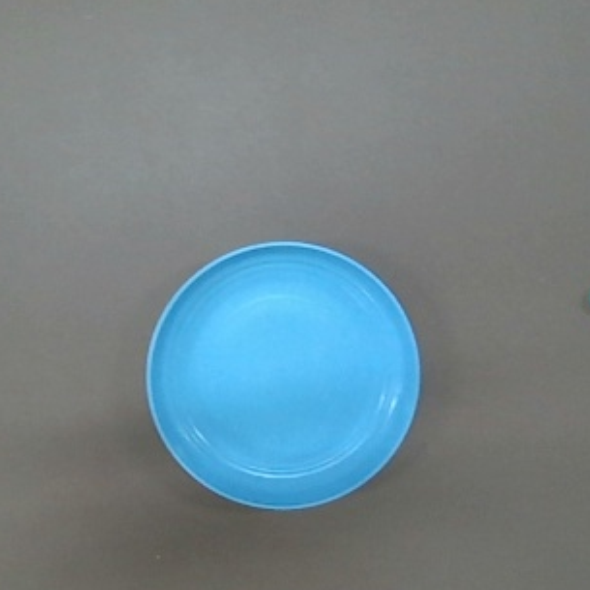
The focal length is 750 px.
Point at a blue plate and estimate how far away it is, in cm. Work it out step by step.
Location: (285, 360)
Endpoints: (147, 375), (418, 375)
Span in pixels = 418 - 147 = 271 px
Physical span ~ 19.7 cm
Distance from the camera = focal length * physical span / span in pixels = 750 * 19.7 / 271 = 54.5 cm
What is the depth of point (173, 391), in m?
0.556
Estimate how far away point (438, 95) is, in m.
0.541
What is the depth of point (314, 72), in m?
0.539
